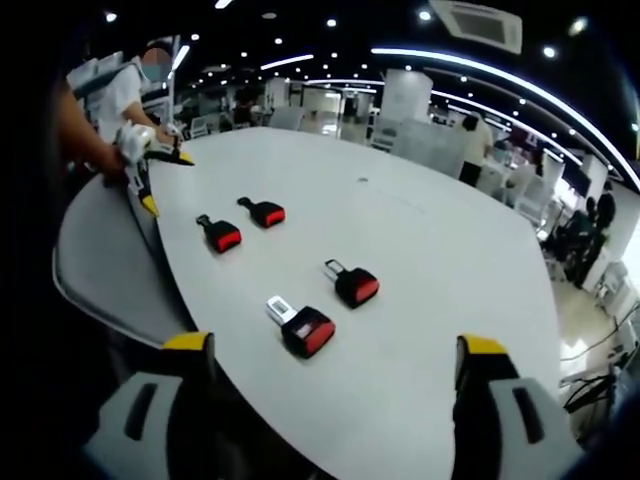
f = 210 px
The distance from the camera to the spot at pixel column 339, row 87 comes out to 5486mm.
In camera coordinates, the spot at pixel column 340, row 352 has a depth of 225mm.
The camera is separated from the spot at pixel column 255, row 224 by 416mm.
